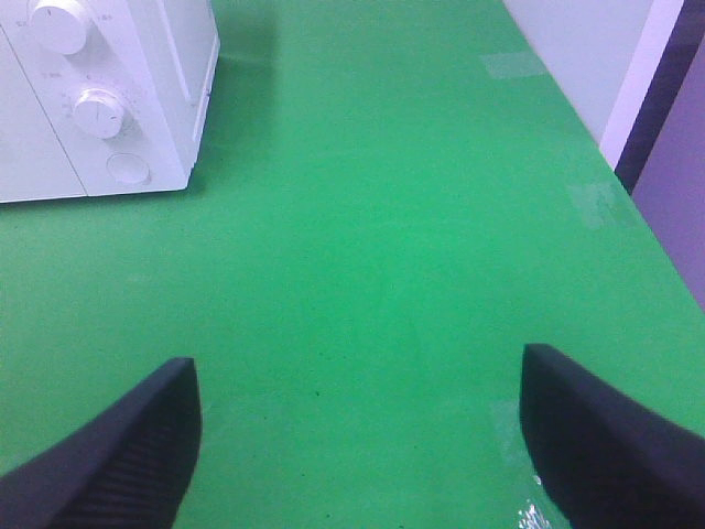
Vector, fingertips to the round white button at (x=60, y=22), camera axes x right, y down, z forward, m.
-0.200, -0.182, 0.259
